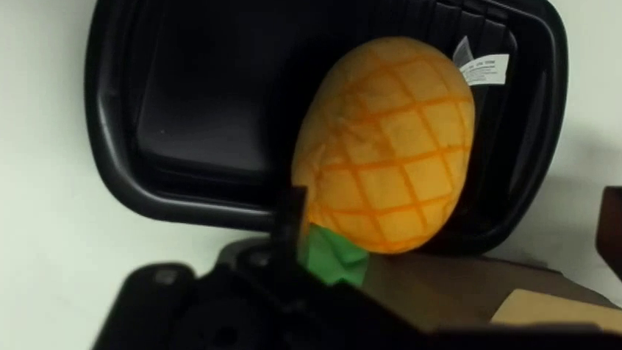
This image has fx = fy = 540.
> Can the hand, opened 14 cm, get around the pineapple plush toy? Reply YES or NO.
YES
